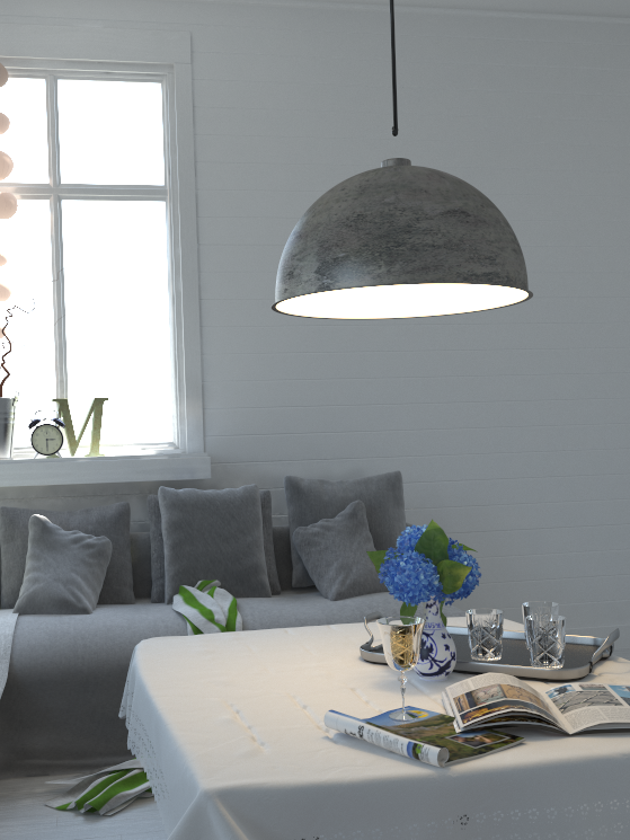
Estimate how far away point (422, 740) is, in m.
1.847
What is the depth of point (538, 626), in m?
2.522
